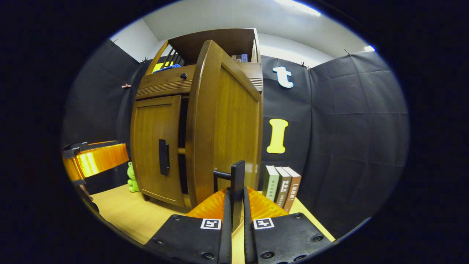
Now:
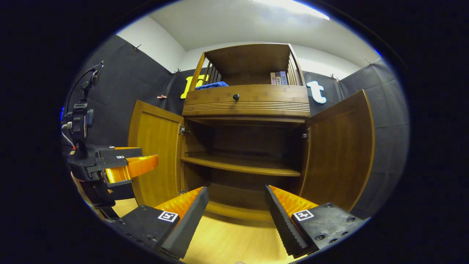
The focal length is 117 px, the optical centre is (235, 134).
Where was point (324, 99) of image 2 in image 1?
[290, 84]
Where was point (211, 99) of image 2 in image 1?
[162, 80]
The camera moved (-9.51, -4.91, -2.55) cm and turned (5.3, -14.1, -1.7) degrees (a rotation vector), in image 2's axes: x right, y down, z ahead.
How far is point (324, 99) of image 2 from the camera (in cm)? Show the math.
Same point in image 1: (290, 84)
Lens distortion: too large to triangulate
Depth by eye ~ 82.8 cm
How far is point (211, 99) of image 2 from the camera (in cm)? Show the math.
Same point in image 1: (162, 80)
Lens distortion: too large to triangulate
Depth by eye ~ 48.9 cm
